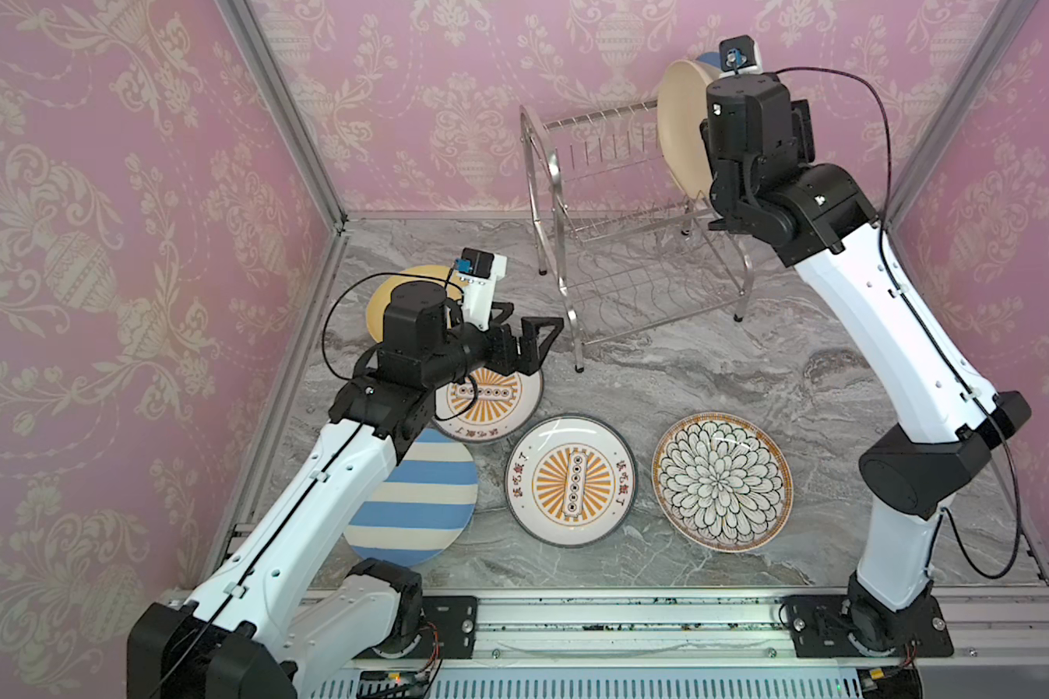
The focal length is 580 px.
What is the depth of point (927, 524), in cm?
54.2
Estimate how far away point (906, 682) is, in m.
0.736
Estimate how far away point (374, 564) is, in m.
0.686
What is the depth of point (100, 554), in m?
0.674
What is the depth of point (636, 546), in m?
0.822
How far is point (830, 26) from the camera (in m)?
0.946
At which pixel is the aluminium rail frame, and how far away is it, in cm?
(521, 651), 74.3 cm
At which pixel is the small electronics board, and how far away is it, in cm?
(374, 683), 74.6 cm
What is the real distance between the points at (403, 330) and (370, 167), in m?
0.720
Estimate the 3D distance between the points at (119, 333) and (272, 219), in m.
0.379
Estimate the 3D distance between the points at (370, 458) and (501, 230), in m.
0.751
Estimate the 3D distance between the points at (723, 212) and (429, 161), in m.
0.780
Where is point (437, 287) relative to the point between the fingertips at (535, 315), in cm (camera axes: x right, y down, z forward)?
-9.2, -4.2, -15.6
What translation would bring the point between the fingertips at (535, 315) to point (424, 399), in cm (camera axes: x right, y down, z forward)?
-9.5, 6.9, -19.5
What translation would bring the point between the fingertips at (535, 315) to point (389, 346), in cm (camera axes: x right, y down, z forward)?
-13.2, 1.7, -18.6
